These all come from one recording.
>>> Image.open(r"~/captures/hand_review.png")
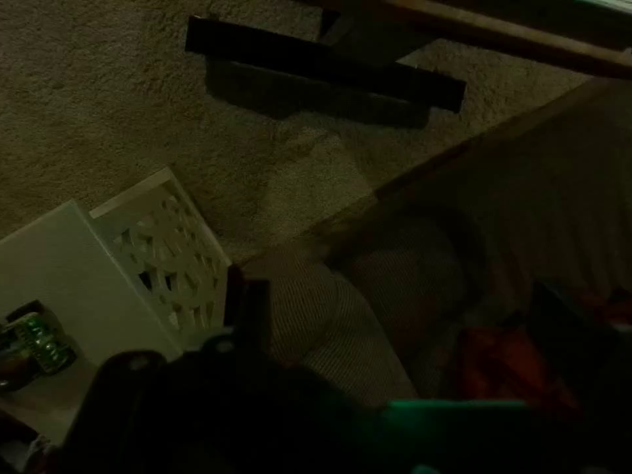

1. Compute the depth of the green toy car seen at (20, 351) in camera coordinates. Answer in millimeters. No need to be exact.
Approximately 400 millimeters.
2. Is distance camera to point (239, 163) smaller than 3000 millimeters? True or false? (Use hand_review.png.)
True.
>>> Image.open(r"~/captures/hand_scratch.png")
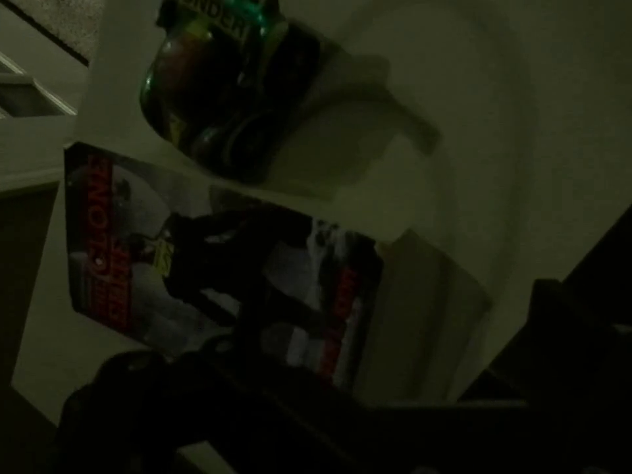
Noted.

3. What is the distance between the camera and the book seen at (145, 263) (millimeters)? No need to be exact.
Approximately 246 millimeters.
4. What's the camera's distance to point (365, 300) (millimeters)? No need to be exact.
Approximately 202 millimeters.
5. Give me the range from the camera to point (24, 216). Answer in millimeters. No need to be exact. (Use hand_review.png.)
Approximately 1106 millimeters.
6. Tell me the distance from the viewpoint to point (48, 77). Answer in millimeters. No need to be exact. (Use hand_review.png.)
Approximately 1056 millimeters.
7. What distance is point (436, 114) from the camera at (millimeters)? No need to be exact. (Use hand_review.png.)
Approximately 1174 millimeters.
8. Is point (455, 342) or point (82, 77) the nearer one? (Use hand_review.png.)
Point (455, 342).
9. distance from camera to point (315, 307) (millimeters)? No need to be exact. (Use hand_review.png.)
Approximately 721 millimeters.
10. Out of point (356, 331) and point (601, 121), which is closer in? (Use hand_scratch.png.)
Point (601, 121).
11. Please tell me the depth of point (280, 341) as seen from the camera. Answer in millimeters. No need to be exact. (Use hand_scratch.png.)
Approximately 226 millimeters.
